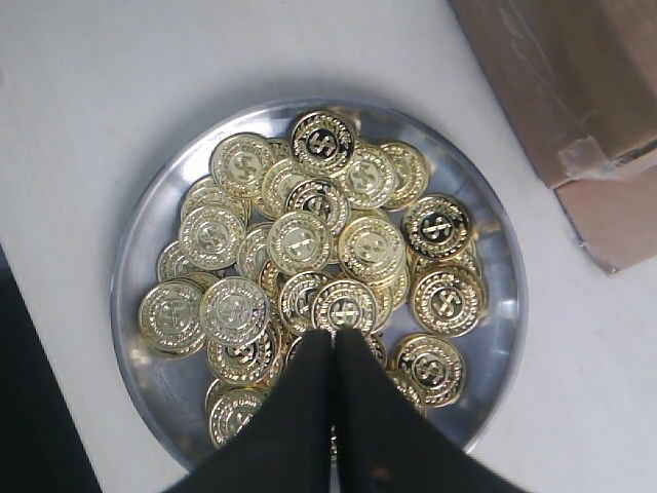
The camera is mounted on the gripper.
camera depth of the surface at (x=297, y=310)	9.9 inches
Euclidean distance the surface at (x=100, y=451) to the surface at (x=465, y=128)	9.8 inches
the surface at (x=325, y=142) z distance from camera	10.3 inches
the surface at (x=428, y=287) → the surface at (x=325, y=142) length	3.6 inches
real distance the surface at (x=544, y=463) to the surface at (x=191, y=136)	9.6 inches
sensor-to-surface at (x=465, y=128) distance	10.5 inches
